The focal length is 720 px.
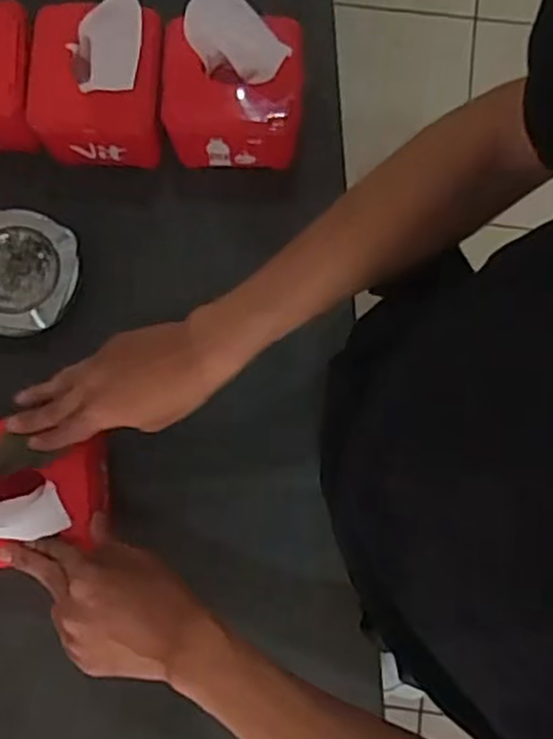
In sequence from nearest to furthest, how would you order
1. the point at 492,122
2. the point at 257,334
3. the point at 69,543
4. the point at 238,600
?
the point at 492,122
the point at 257,334
the point at 69,543
the point at 238,600

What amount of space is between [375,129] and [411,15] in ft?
0.864

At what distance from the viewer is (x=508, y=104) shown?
452 millimetres

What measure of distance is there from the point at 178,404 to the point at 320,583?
242 millimetres

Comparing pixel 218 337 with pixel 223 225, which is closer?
pixel 218 337

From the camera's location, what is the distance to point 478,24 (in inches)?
62.72

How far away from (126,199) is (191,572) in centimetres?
36.7

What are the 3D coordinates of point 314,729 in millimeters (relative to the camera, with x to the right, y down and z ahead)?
(22, 214, 427)

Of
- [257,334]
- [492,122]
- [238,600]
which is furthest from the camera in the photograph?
[238,600]

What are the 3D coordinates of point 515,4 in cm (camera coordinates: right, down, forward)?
(60.4, -92.0, 180.7)

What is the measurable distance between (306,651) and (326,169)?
46.0 centimetres

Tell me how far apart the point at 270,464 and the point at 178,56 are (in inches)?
15.04

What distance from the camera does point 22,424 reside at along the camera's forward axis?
0.577 m

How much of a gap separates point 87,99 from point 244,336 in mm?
283

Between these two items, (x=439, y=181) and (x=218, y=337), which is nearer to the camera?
(x=439, y=181)

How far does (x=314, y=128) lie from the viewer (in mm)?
716

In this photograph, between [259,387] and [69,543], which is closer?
[69,543]

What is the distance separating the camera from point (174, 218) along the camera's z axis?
0.712 m

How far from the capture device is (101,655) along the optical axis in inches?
20.11

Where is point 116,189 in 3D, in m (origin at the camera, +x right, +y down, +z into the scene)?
(-0.161, -0.181, 0.719)

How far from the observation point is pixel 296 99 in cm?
65.8

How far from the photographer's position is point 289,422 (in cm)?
69.9

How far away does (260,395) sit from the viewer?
706mm
